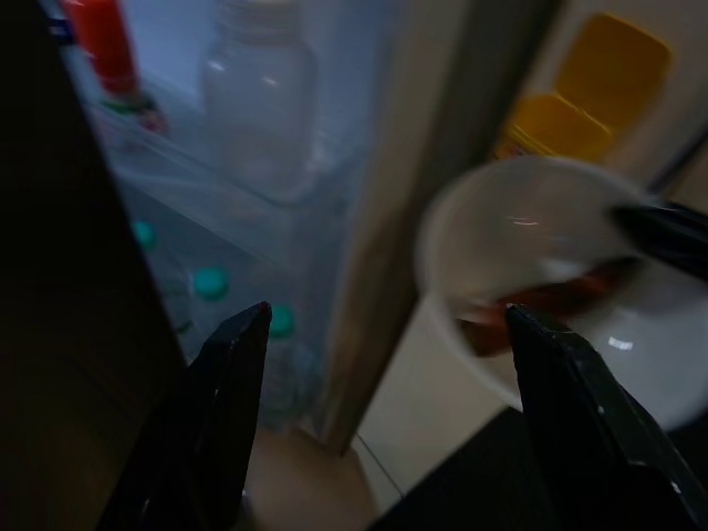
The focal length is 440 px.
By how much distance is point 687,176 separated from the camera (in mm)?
869

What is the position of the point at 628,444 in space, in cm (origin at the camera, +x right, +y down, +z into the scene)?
(4.0, 2.6, 6.4)

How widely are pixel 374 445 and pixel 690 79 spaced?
898mm

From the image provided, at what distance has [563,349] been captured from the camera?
8.2cm

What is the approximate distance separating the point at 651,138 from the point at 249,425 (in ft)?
3.452

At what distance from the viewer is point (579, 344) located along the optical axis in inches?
3.34

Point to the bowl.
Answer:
(553, 288)

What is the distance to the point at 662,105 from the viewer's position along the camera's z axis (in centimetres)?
85.9

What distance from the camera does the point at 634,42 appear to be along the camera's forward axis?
0.846 metres

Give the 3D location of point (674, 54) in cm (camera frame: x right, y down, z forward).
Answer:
(59.8, -39.8, 82.2)

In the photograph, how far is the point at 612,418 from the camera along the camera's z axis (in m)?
0.068

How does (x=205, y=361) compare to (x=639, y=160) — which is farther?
(x=639, y=160)

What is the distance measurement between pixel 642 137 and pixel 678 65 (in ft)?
0.448

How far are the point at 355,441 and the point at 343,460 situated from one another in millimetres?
39

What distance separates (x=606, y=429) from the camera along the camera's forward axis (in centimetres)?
6.7

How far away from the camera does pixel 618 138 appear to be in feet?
2.999
